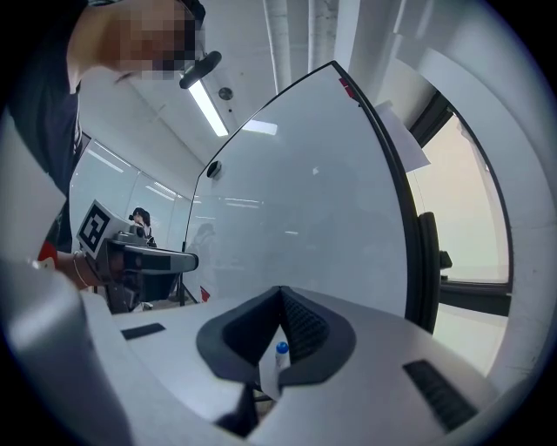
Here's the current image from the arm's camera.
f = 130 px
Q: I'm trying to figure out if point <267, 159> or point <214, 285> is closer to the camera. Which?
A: point <267, 159>
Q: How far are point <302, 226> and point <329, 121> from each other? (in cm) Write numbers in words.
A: twenty-four centimetres
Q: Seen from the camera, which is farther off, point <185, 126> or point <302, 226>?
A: point <185, 126>
